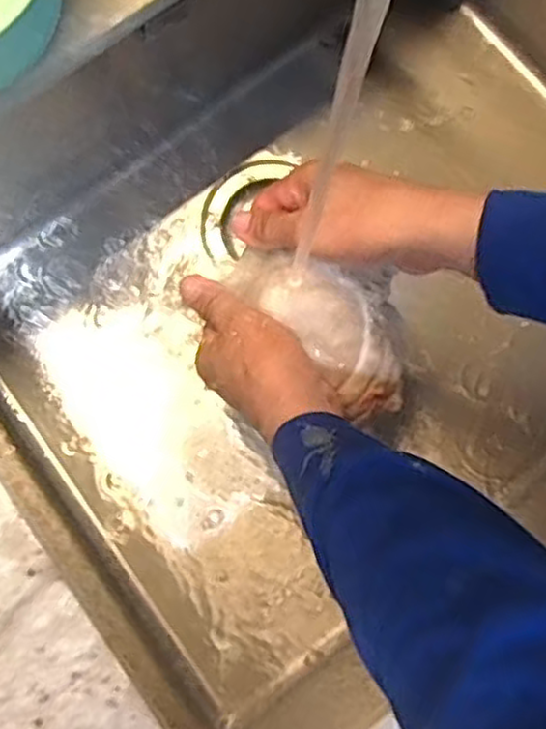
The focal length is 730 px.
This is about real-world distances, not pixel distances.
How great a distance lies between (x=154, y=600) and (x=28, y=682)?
218 millimetres

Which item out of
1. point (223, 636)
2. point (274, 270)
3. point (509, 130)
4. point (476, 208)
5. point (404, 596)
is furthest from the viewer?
point (509, 130)

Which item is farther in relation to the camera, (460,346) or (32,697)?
(460,346)

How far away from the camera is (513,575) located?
317 mm

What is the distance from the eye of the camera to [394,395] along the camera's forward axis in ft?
1.714

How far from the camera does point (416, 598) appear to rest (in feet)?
1.048

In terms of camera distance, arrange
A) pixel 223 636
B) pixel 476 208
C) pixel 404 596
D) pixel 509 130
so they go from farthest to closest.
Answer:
pixel 509 130, pixel 223 636, pixel 476 208, pixel 404 596

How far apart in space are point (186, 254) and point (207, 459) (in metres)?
0.174

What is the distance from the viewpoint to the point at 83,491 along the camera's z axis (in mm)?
569

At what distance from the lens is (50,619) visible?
13.75 inches

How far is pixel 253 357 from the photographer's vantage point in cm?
44.2

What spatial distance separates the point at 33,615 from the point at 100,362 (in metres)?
0.313

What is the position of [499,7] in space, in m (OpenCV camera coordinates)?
(0.194, -0.310, 0.626)

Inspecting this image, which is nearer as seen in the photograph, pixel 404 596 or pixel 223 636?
pixel 404 596

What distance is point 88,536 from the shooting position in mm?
556

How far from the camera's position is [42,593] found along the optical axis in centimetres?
35.1

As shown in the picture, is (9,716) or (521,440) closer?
(9,716)

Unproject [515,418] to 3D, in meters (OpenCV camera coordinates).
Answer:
(0.192, 0.041, 0.608)

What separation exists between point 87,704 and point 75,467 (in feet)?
0.835

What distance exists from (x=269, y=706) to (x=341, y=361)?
26.1cm

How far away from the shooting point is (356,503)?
14.08 inches

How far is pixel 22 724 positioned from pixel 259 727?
24.8 centimetres

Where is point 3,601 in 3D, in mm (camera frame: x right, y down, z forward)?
(-130, 113, 348)
